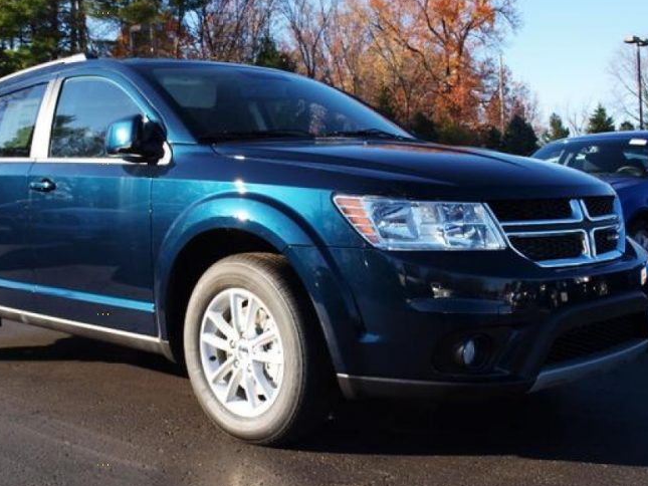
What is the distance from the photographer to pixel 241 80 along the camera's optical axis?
4.77 meters

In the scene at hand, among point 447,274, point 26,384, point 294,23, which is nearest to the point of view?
point 447,274

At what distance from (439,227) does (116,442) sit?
6.00ft

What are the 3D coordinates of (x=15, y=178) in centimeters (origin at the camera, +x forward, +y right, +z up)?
(499, -186, 39)

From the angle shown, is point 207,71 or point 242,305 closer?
point 242,305

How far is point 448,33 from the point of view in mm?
48482

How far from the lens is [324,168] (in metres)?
3.57

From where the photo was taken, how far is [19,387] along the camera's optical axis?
16.2 ft

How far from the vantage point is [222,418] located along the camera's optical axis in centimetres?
383

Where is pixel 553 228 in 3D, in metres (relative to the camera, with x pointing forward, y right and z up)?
(3.60, 0.98, 0.06)

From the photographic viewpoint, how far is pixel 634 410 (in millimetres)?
4317

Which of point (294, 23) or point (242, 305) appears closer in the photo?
point (242, 305)

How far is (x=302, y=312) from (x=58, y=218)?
1.82 m

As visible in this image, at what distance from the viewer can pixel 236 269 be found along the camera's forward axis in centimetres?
373

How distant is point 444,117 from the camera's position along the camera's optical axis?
146ft

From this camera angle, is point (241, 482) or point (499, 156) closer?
point (241, 482)

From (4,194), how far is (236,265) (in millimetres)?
2086

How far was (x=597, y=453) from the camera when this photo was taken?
3.68 m

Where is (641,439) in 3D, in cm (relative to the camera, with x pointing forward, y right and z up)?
(386, 146, -90)

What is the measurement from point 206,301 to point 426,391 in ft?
3.74

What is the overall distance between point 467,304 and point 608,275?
82 centimetres

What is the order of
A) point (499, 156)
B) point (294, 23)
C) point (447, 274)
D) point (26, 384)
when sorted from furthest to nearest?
point (294, 23), point (26, 384), point (499, 156), point (447, 274)

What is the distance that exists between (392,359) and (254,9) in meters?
32.1
